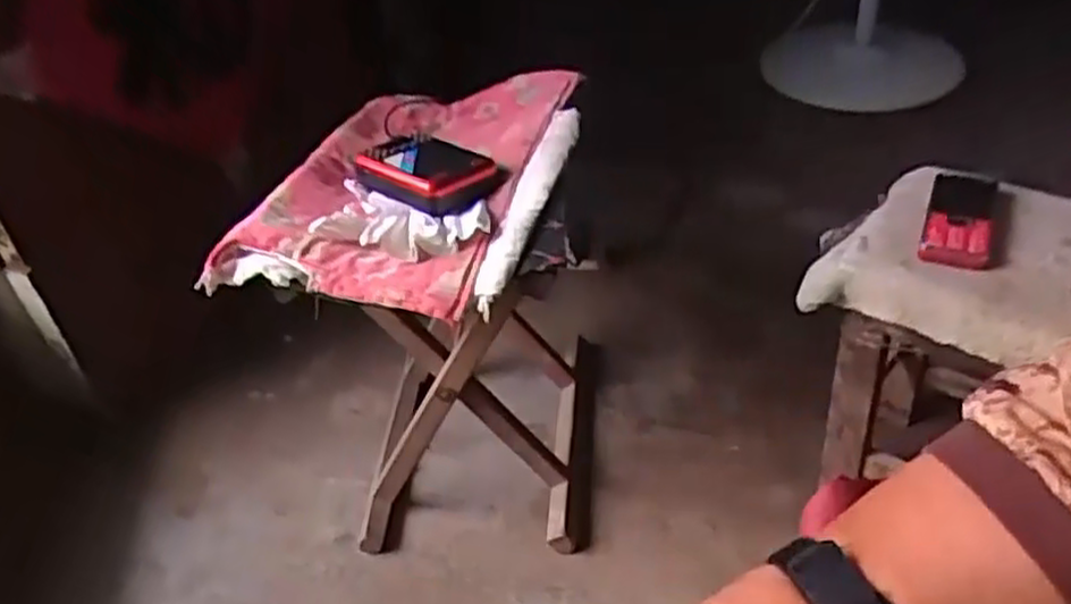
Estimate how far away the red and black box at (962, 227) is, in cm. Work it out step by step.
Opposite edges: (969, 176), (953, 266)
Physical size ≈ 7.8 cm
Apparent size = √((969 - 953)² + (266 - 176)²) = 91 px
Focal length ≈ 870 px
Distance = focal length · physical size / apparent size = 870 · 7.8 / 91 = 74.6 cm
